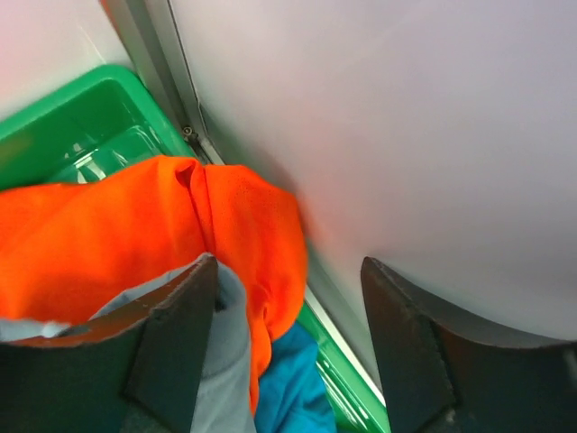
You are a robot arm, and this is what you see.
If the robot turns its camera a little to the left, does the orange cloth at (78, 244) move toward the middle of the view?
yes
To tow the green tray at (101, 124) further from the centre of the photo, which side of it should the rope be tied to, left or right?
left
